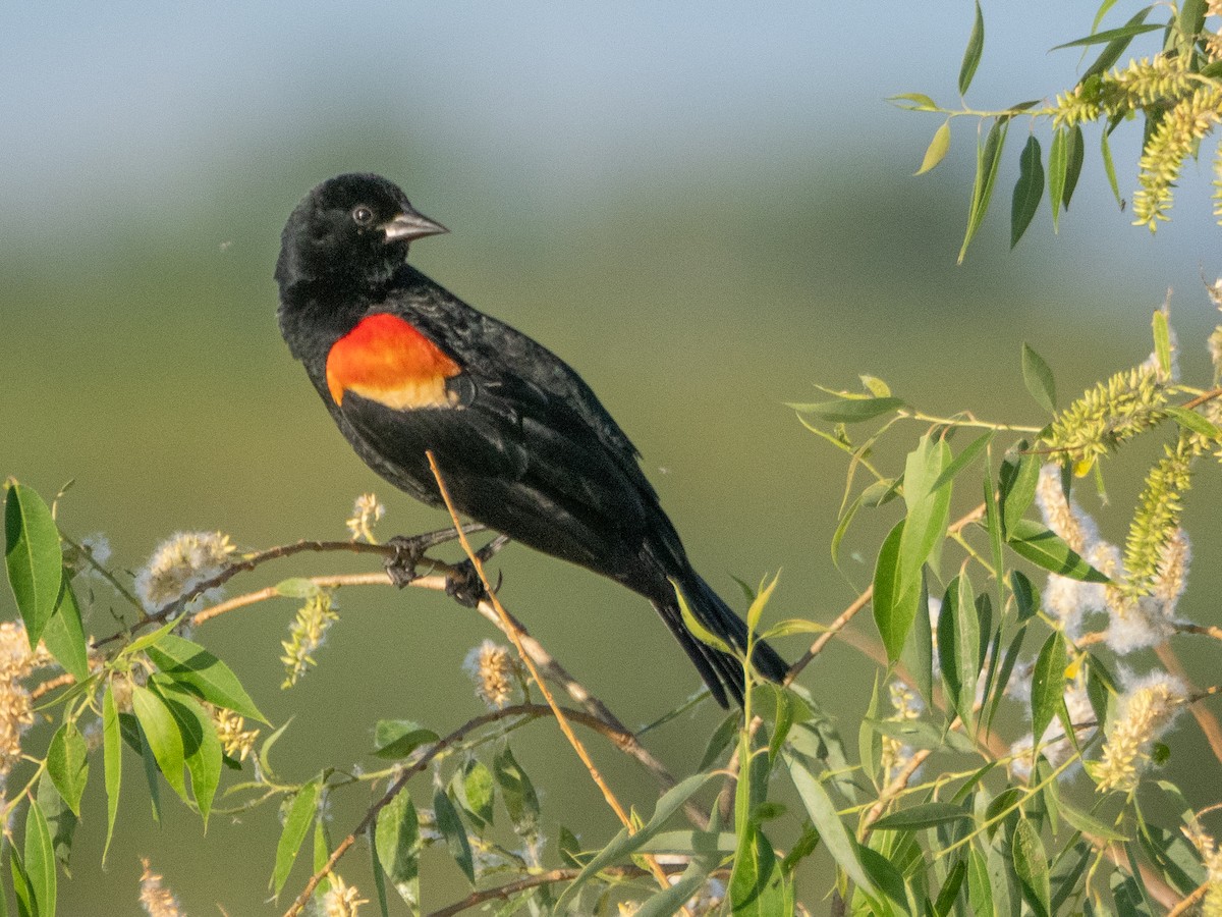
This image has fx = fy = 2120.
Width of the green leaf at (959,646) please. 12 millimetres
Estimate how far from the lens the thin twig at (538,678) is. 662 millimetres
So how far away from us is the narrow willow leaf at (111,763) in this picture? 617 millimetres
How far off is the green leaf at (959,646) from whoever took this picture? 630 millimetres
